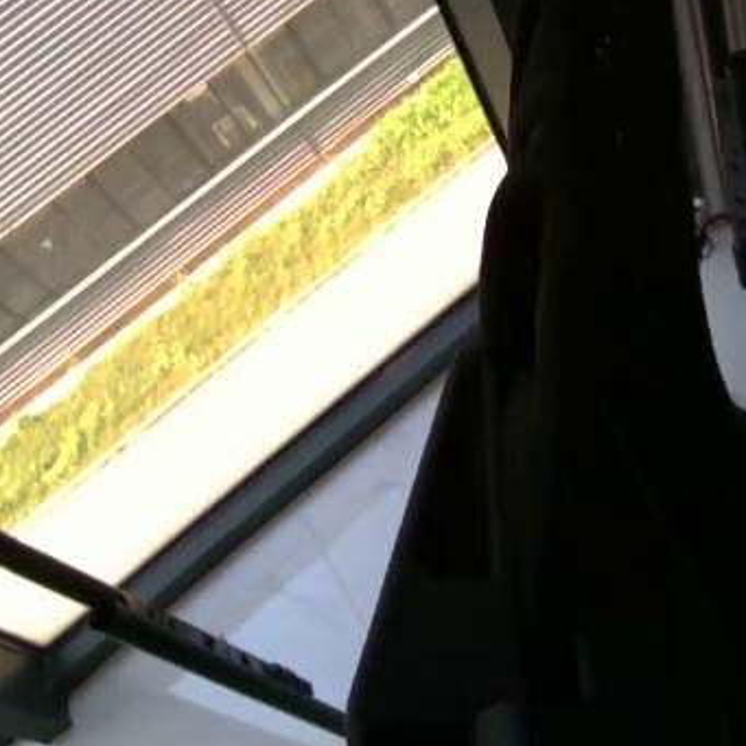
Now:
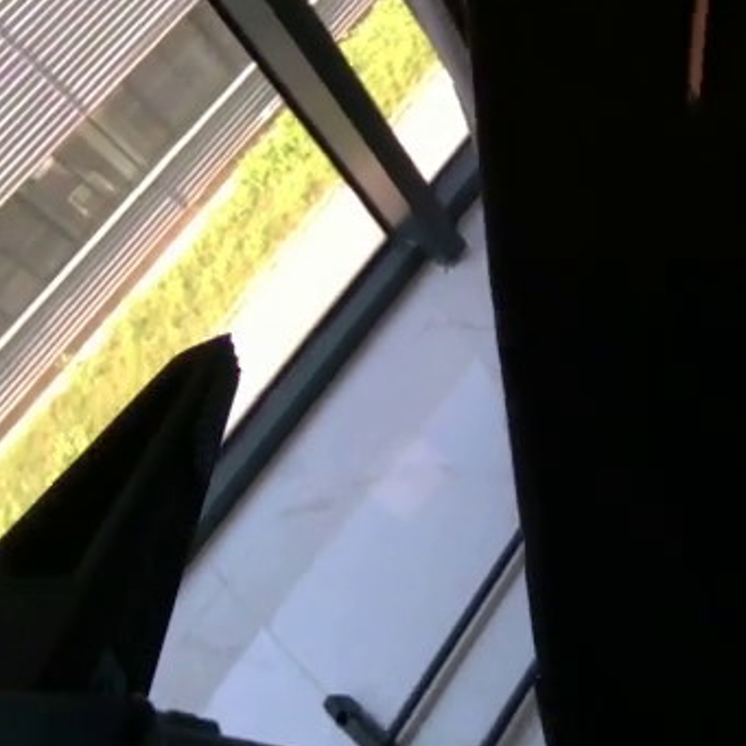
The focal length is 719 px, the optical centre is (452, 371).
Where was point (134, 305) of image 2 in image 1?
[252, 238]
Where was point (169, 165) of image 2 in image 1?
[311, 111]
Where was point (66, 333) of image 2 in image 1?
[186, 253]
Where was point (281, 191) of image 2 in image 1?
[412, 155]
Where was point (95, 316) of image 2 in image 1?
[215, 242]
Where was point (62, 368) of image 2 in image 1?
[175, 285]
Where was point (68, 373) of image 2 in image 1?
[180, 290]
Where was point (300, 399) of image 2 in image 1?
[414, 372]
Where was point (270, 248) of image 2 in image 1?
[390, 209]
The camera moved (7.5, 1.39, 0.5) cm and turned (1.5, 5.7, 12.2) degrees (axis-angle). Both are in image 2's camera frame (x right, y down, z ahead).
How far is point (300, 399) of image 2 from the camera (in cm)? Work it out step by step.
Match in image 1: (414, 372)
Lens distortion: small
Corrected for the turn = (414, 372) rotated by (-1.5, -5.7, -12.2) degrees = (345, 407)
Shift in x = 345 - 300 = 45 px
Pixels from centre = 345 - 452 = -107 px
Depth = (focal length × move right - pixels from centre × move ahead) / shift = (719 × 7.5 - (-107) × 0.5) / 45 = (5392.5 - (-53.5)) / 45 = 5446 / 45 = 121.0 cm
